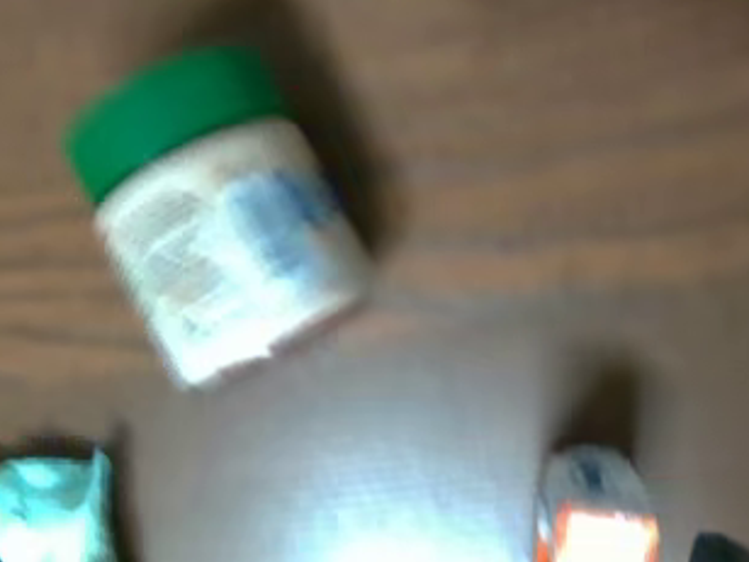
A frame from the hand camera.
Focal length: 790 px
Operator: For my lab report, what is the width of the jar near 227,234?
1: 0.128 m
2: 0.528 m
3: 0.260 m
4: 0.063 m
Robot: 4: 0.063 m
